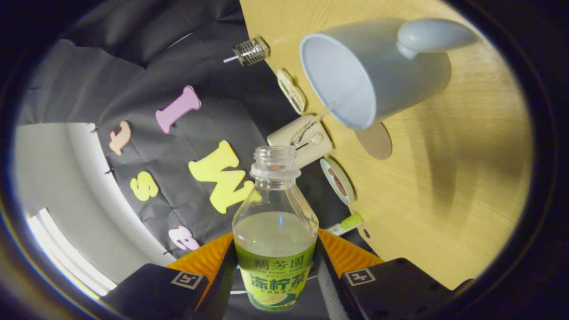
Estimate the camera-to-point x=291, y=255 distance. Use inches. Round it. 4 in
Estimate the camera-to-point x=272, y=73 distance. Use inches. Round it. 27 in
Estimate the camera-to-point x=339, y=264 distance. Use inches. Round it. 3 in
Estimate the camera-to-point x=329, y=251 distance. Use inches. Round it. 4 in
